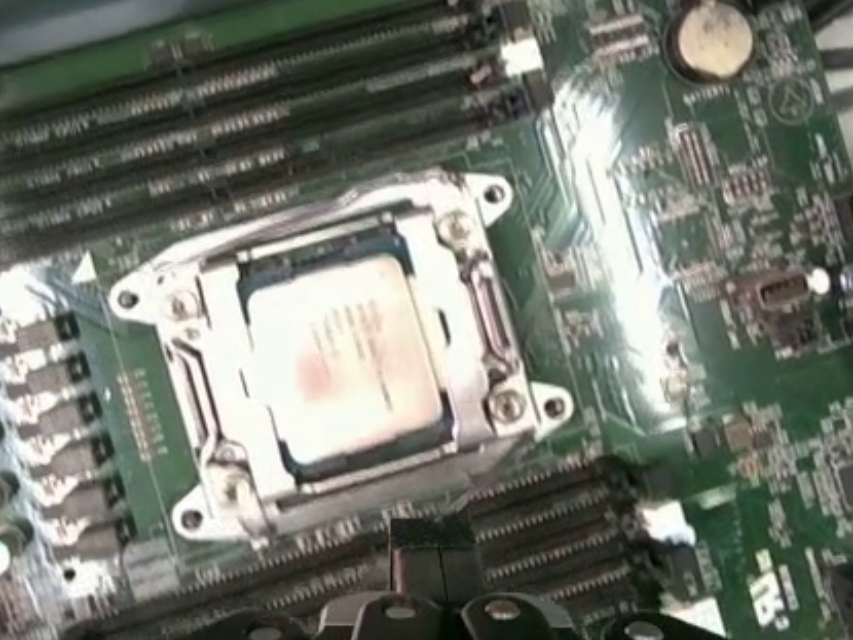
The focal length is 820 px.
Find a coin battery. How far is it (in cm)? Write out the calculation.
Position in the image: (710, 36)
Opposite edges: (664, 39), (755, 39)
Size in the image = 755 - 664 = 91 px
Physical size ≈ 2.4 cm
Depth = focal length * physical size / size in the image = 820 * 2.4 / 91 = 21.6 cm
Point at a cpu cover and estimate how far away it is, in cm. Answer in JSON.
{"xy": [329, 241], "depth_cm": 19.9}
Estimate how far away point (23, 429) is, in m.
0.195
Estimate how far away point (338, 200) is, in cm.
20.2
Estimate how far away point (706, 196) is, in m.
0.212
